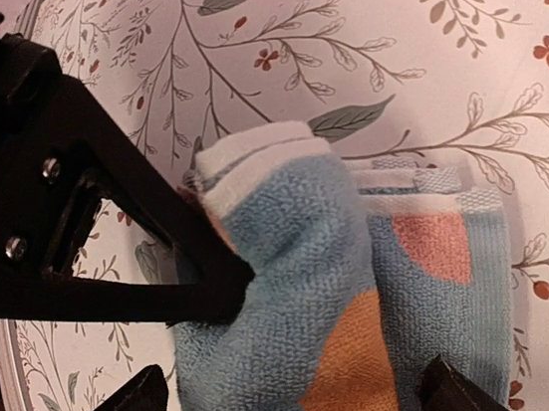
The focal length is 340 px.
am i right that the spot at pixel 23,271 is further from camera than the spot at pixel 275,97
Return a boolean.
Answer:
False
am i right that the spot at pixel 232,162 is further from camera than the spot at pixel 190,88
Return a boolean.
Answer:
False
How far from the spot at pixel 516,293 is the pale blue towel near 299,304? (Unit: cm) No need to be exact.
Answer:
7 cm
